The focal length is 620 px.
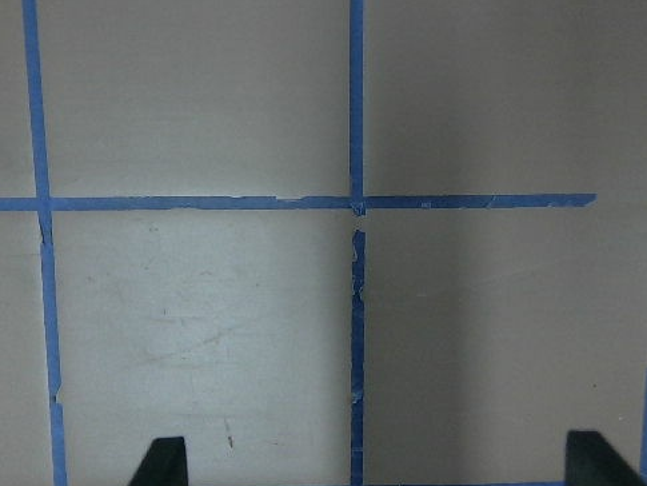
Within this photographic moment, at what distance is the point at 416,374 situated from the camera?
1.664ft

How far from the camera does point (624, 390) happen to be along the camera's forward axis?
51.2cm

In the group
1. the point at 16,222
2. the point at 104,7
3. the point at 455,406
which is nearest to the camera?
the point at 104,7

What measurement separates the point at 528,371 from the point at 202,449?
273 millimetres

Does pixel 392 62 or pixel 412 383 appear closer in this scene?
pixel 392 62

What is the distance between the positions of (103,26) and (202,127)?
0.101 metres

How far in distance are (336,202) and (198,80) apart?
0.451ft

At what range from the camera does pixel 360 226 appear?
483 mm

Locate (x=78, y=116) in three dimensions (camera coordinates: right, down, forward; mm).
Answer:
(-183, -94, 463)

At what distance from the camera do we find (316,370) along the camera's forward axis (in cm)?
50.5

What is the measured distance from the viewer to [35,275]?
1.598 ft

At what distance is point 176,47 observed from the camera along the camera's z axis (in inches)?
17.87

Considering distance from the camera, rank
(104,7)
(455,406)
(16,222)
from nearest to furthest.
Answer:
1. (104,7)
2. (16,222)
3. (455,406)

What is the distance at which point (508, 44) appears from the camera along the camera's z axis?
1.498ft

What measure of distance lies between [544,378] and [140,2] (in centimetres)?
42.7

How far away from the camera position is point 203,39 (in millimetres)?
453

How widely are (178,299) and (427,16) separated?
0.286 metres

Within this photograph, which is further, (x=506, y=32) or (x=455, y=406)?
(x=455, y=406)

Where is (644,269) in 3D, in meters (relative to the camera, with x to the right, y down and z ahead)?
(0.255, 0.021, 0.492)

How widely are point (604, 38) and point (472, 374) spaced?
27.8 centimetres

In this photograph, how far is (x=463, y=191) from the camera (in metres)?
0.479

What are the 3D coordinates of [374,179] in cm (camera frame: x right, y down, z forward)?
(3.9, -4.9, 47.6)

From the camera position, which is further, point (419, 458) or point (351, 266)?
point (419, 458)
